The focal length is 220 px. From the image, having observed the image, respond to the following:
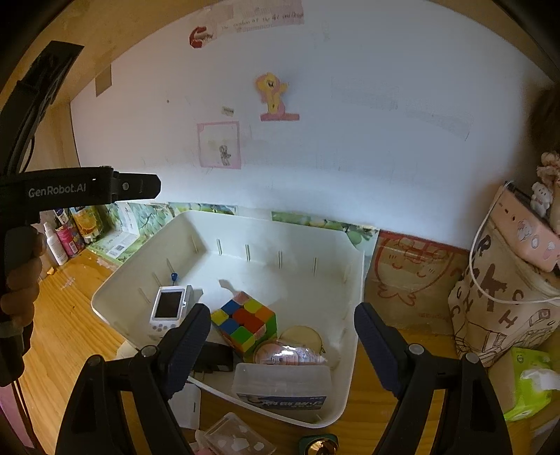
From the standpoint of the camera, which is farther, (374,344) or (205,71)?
(205,71)

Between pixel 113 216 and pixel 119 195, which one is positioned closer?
pixel 119 195

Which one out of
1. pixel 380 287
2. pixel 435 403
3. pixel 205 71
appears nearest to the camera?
pixel 435 403

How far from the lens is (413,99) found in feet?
0.552

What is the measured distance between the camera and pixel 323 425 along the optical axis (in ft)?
0.371

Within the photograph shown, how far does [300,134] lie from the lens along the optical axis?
9.44 inches

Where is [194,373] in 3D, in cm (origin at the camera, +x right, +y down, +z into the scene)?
(-10.9, 15.4, 21.6)

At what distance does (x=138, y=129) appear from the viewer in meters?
0.293

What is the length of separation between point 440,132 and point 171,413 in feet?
1.039

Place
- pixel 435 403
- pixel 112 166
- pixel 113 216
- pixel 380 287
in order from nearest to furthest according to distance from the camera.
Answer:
pixel 435 403 < pixel 380 287 < pixel 112 166 < pixel 113 216

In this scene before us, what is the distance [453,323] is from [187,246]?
48.5 centimetres

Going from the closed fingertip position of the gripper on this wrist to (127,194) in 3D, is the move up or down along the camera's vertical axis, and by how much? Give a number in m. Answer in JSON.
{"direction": "up", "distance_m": 0.072}

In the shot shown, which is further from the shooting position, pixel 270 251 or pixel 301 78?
pixel 270 251

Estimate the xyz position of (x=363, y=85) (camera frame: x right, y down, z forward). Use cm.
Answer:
(8.9, -18.2, 18.0)

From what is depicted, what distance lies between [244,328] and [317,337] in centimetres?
9.0

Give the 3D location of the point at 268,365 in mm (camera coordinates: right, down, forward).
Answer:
(-14, 109, 179)

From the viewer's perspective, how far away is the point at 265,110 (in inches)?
9.12

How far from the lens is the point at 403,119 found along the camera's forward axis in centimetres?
18.8

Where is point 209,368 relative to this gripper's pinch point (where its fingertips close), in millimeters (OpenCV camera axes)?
(-89, 106, 86)

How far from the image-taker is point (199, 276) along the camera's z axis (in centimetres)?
35.5

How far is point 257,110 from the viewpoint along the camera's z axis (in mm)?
234

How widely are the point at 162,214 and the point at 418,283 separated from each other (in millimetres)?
500

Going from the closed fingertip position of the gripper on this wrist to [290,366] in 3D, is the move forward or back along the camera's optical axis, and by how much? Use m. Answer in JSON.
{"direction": "forward", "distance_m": 0.049}

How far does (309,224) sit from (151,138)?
32.0cm

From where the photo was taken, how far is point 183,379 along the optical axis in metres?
0.070

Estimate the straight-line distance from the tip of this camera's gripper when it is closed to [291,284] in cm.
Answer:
21.2
